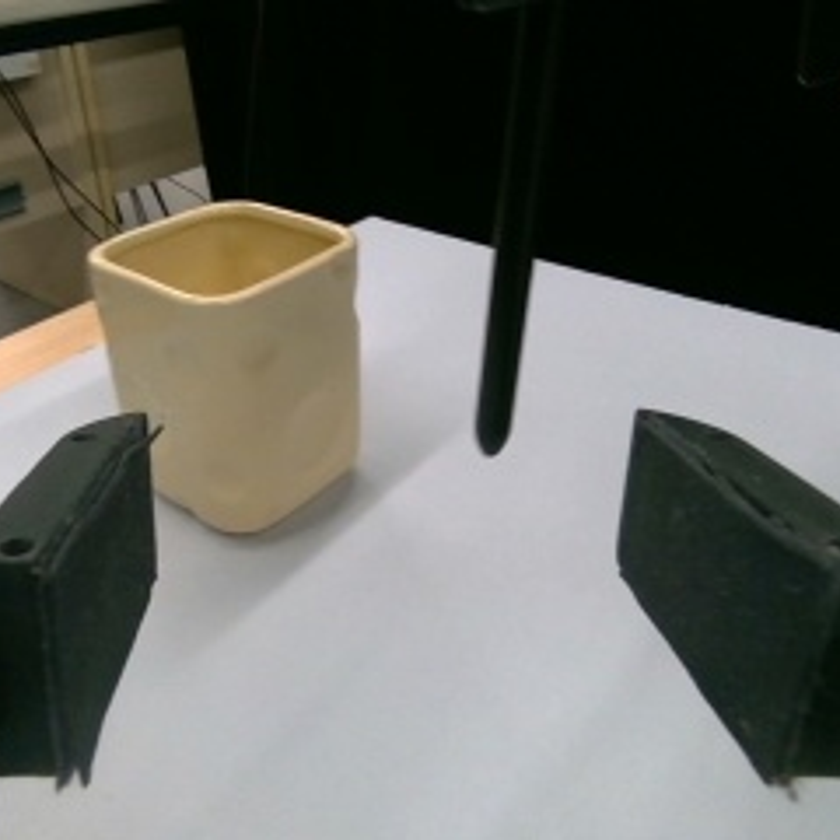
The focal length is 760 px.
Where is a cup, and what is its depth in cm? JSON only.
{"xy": [232, 358], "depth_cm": 25.7}
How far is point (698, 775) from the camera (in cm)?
21.9
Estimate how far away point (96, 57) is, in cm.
143.7
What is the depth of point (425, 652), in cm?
26.0
